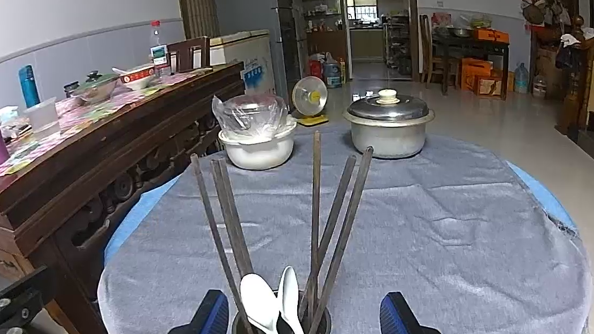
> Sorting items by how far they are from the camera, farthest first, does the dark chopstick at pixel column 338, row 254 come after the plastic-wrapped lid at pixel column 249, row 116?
Yes.
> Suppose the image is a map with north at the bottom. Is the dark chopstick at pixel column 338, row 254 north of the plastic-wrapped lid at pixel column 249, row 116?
Yes.
